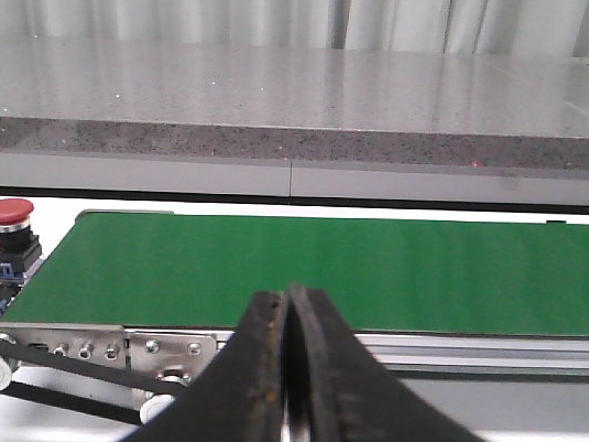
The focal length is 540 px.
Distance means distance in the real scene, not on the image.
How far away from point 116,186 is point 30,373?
34.7 cm

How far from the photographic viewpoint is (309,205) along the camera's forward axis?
25.58 inches

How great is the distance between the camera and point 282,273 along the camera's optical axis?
37.3 cm

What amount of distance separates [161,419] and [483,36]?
122.9 centimetres

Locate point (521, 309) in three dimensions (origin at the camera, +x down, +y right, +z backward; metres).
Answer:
(0.054, 0.141, -0.342)

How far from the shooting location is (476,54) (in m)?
1.151

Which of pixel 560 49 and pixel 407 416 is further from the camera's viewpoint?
pixel 560 49

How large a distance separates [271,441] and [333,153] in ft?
1.815

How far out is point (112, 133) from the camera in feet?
1.972

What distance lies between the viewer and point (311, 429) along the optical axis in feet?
0.272

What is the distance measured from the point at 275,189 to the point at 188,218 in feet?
0.706

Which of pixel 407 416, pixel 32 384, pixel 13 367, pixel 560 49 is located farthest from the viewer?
pixel 560 49

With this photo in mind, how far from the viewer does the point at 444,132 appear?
59.9 cm

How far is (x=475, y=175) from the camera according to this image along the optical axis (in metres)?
0.630

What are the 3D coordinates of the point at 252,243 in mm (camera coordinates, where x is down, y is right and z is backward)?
(17, -32, -409)

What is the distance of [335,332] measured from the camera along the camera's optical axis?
0.096 meters

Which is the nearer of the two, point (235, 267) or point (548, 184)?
point (235, 267)
